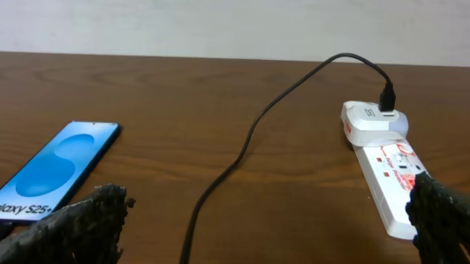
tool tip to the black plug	29.4 centimetres.
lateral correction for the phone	22.6 centimetres to the left.
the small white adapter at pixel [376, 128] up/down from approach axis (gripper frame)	9.3 centimetres down.
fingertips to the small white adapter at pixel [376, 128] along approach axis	21.9 centimetres.
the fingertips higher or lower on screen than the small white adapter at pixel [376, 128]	Lower.
